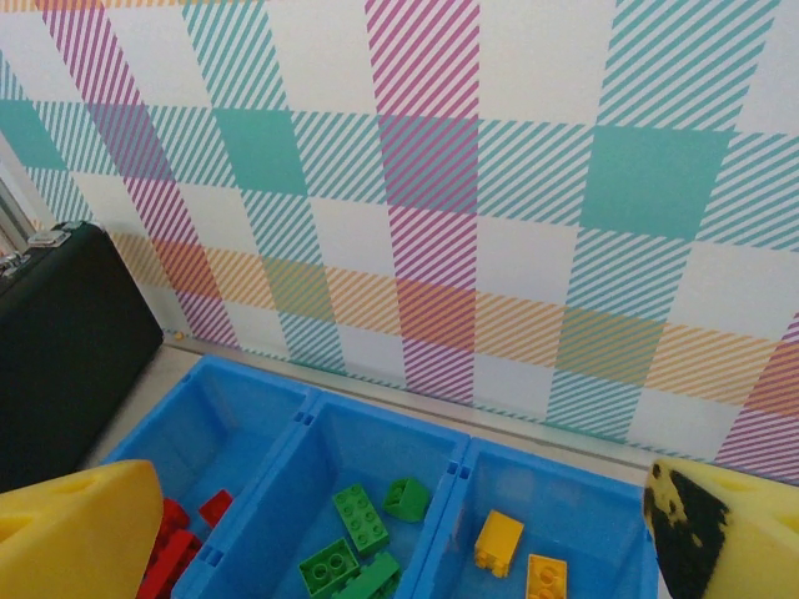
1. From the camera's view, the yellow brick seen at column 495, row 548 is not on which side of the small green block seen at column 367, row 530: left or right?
left
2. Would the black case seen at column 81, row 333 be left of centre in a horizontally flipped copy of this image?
no
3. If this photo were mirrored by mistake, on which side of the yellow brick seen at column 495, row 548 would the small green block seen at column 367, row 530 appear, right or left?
right
